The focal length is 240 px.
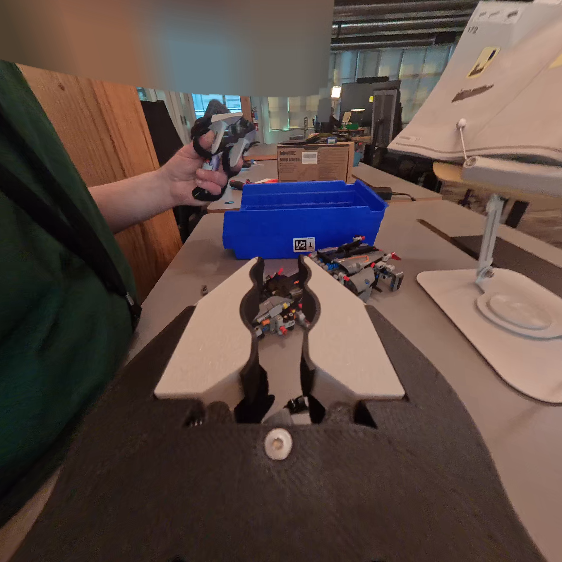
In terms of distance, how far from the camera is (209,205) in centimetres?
77.1

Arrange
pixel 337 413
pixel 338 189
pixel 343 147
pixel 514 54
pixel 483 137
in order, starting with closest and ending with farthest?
pixel 337 413 → pixel 483 137 → pixel 514 54 → pixel 338 189 → pixel 343 147

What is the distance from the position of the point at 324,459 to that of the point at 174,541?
28 millimetres

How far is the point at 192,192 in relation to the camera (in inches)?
17.14

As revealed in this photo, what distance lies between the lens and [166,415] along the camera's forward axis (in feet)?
0.190

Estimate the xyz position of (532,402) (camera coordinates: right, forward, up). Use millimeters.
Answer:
(235, 220, -113)

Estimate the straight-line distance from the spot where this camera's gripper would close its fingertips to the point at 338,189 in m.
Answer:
0.492

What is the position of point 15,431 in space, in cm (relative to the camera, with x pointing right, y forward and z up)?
(-19.5, 17.3, -11.0)

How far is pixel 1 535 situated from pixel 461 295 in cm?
51.5

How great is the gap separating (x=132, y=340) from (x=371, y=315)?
1.052 ft

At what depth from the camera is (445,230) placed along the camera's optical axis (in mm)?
549

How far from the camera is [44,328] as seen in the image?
0.650 ft

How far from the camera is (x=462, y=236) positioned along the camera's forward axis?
20.39 inches

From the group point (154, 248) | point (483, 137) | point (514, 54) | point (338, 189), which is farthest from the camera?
point (154, 248)

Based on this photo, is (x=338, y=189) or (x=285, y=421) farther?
(x=338, y=189)

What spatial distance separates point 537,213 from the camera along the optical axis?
2681 millimetres

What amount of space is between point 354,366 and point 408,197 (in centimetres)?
84.7

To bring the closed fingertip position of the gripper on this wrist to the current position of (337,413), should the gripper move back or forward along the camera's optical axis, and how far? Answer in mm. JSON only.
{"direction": "back", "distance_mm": 94}

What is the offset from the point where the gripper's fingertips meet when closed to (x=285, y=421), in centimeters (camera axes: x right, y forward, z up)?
(0.4, 4.9, -13.5)

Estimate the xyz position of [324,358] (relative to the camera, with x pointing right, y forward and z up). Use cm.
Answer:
(1.3, 7.2, -2.4)

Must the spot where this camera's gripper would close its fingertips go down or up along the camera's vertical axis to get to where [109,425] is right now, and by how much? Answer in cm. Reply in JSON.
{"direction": "down", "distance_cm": 4.9}

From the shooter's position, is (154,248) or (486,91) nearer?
(486,91)

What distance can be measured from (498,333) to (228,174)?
18.70 inches

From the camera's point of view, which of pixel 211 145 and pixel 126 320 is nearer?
pixel 126 320

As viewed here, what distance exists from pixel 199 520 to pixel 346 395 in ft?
0.134

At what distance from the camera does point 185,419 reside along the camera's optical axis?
0.057 meters

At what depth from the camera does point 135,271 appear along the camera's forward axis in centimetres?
73.1
